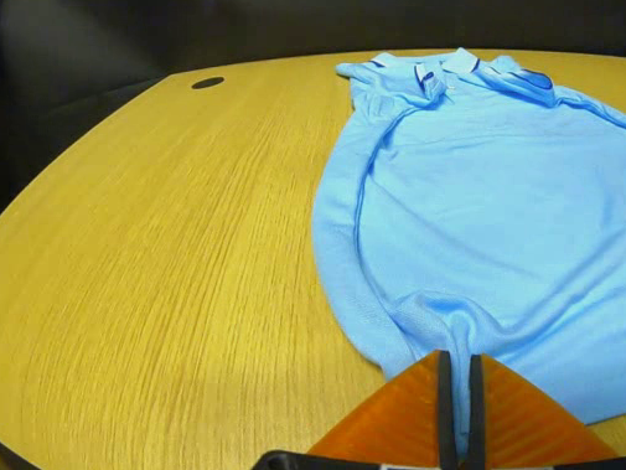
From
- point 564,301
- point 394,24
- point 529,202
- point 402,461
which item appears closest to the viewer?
point 402,461

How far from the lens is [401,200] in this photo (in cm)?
24.9

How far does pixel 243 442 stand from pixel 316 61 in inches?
25.03

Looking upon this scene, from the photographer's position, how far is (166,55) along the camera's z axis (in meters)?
0.68

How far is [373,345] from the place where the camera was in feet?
0.54

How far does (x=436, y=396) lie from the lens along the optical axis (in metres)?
0.11

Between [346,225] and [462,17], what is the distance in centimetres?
61.0

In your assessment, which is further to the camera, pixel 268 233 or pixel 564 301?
pixel 268 233

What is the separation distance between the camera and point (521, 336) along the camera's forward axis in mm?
147

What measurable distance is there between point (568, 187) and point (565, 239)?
0.205 feet

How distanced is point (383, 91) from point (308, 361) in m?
0.34

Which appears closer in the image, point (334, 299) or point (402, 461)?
point (402, 461)

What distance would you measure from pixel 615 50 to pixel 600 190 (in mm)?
676

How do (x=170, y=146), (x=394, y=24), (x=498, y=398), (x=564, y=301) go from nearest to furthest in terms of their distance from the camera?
(x=498, y=398), (x=564, y=301), (x=170, y=146), (x=394, y=24)

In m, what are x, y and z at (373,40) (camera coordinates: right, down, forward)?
(0.085, -0.398, 0.639)

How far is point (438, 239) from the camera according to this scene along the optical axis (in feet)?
0.70

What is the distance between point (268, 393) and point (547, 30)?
2.642 ft

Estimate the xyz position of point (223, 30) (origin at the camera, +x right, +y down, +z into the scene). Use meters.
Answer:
(-0.202, -0.410, 0.644)

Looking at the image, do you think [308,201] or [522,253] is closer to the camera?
[522,253]

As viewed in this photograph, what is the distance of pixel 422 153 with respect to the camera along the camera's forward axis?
295mm

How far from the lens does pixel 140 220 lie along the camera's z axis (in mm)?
289

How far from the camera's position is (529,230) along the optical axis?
20.3cm

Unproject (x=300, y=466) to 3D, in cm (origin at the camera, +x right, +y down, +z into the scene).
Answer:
(-0.9, 5.9, 7.7)
